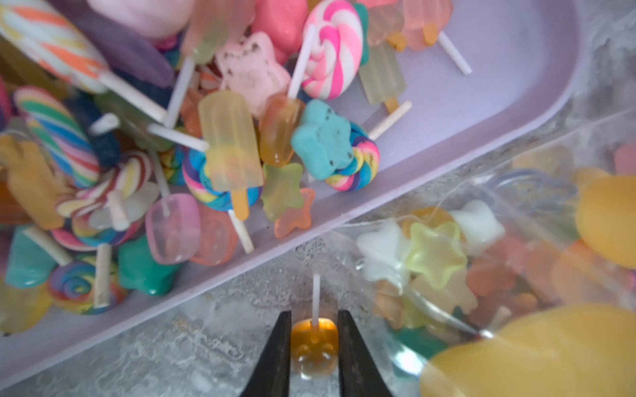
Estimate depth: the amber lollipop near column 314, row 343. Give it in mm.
89 millimetres
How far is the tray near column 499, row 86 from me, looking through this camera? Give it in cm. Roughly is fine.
9 centimetres
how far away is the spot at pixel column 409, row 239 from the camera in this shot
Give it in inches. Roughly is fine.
3 inches
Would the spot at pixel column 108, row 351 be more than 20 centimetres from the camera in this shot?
no
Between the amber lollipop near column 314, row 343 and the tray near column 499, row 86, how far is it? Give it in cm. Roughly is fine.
13 centimetres
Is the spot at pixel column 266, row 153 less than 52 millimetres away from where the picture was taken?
no
